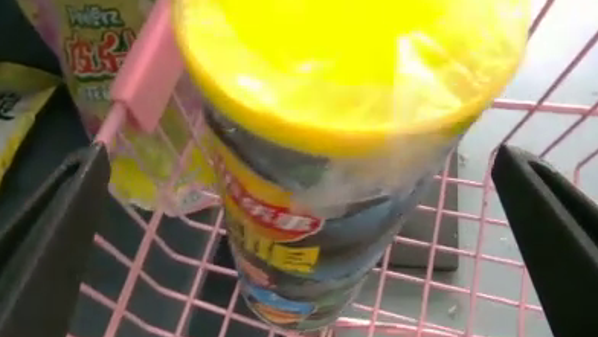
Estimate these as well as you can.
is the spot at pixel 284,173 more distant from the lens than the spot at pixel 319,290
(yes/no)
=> no
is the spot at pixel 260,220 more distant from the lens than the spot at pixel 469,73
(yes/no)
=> yes
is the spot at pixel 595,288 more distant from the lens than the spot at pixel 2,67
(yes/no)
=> no
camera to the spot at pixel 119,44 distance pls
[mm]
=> 319 mm
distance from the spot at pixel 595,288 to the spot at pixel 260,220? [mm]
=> 74 mm
